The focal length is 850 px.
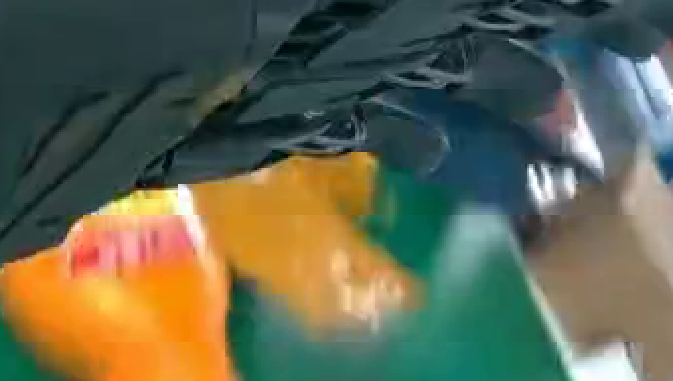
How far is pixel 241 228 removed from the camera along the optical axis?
0.483 m

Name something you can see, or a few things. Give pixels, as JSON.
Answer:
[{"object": "orange bottle", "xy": [133, 318]}]

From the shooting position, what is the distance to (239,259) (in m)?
0.483

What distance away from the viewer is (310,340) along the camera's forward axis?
19.79 inches

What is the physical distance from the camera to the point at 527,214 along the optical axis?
829 millimetres

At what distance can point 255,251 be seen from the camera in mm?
483
